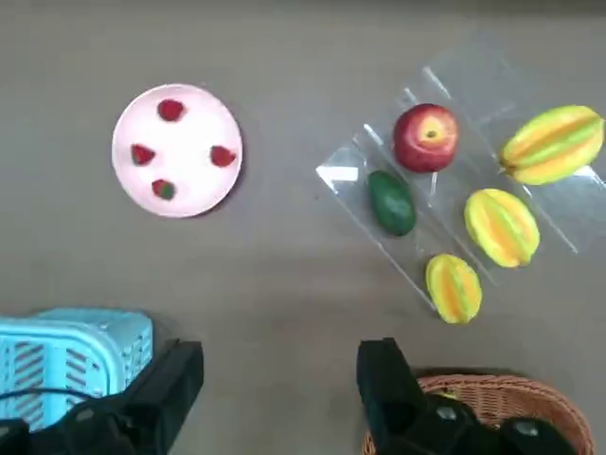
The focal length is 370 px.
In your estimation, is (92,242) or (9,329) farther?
(92,242)

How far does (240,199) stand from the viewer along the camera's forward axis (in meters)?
0.58

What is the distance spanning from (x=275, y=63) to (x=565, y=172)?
416mm

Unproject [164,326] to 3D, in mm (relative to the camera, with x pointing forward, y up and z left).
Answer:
(604, -157, 234)

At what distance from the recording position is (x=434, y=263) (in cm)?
51.7

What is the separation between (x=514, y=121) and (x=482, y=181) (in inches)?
4.05

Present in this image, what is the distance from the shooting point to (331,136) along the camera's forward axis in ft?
1.87

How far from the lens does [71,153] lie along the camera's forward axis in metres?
0.58

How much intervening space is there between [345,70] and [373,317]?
1.283 ft

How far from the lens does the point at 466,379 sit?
0.54m

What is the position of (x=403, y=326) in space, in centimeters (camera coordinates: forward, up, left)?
(59.7, -15.5, -16.0)

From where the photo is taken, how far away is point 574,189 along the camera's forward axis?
1.876 ft

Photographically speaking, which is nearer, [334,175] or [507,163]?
[507,163]

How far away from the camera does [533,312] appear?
1.941 feet

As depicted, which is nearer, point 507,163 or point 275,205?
point 507,163

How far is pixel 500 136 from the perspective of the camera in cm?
56.6

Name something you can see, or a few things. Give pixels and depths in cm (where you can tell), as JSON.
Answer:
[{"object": "red apple", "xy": [426, 136], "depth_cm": 41.4}, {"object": "green fruit", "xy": [392, 202], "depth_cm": 49.4}, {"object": "clear display platform", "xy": [459, 83]}]

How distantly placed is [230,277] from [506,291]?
44.7 centimetres
